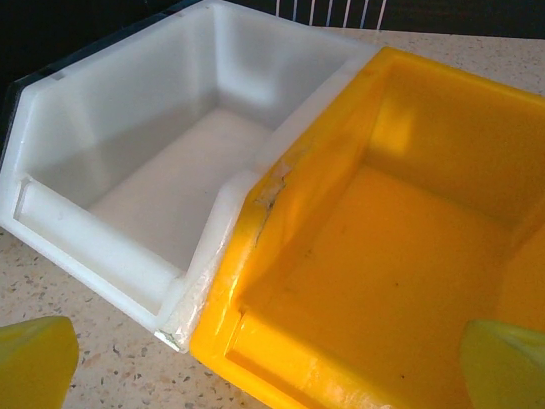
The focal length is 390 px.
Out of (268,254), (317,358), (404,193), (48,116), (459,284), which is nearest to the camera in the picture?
(317,358)

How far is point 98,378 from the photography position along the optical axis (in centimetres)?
16.6

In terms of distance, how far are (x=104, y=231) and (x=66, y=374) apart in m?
0.078

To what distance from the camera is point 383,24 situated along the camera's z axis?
0.423m

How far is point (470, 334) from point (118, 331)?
151mm

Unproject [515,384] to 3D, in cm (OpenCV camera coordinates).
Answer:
(4.6, 3.4, 7.6)

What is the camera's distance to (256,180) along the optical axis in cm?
14.0

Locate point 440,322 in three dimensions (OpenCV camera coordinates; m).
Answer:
(0.081, 0.057, 0.191)

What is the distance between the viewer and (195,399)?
0.533ft

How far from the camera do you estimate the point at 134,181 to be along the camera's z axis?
247 mm

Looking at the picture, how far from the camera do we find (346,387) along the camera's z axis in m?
0.127

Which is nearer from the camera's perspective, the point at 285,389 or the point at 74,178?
the point at 285,389

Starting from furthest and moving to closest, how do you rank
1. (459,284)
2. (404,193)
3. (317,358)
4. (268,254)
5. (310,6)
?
(310,6) > (404,193) > (459,284) > (268,254) > (317,358)

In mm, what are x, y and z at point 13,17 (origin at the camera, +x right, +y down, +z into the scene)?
(-180, -130, 259)

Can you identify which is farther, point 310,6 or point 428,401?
point 310,6

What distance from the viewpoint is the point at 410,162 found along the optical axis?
0.795 feet

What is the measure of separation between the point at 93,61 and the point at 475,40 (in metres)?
0.395

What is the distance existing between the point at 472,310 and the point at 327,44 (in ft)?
0.533

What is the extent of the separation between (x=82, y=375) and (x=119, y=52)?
158mm

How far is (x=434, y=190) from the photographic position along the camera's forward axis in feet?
0.804

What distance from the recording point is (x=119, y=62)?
0.201 m

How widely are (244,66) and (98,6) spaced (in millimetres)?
138

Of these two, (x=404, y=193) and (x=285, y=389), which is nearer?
(x=285, y=389)
